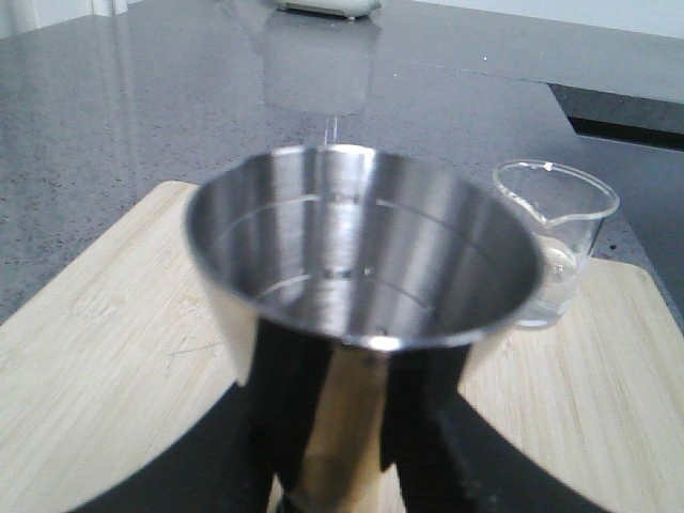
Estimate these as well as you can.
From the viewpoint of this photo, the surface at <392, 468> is 17.0 cm away.
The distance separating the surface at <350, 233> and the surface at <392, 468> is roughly 9.5 cm.
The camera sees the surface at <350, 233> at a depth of 11.4 cm.
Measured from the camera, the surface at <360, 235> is 11.4 cm away.
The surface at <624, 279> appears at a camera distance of 27.4 cm.
